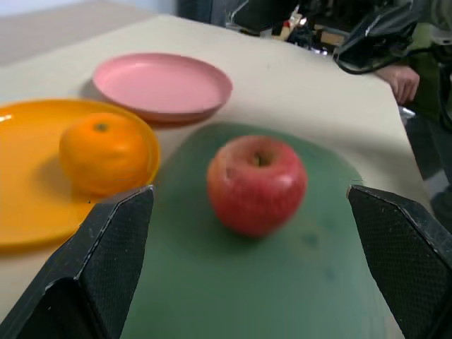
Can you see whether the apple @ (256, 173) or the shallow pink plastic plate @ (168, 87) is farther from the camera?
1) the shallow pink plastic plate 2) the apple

1)

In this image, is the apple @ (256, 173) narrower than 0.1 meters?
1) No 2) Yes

2)

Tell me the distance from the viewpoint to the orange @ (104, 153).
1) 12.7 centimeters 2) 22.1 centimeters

2)

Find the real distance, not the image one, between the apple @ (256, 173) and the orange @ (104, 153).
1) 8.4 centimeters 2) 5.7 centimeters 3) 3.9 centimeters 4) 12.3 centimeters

4)

